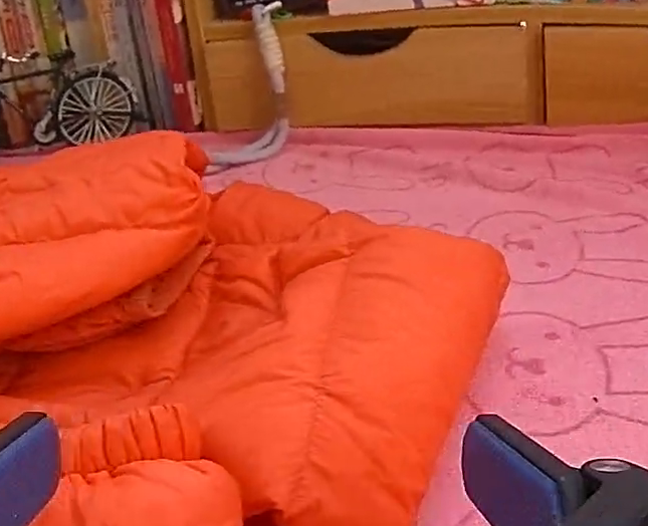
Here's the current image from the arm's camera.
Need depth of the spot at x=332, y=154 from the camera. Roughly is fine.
Looks like 50cm.

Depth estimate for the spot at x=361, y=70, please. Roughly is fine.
It's 51cm away.

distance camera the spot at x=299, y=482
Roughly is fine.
Roughly 18cm from the viewpoint.

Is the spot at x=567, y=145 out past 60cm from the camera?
Nope.

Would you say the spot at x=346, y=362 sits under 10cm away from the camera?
Nope.

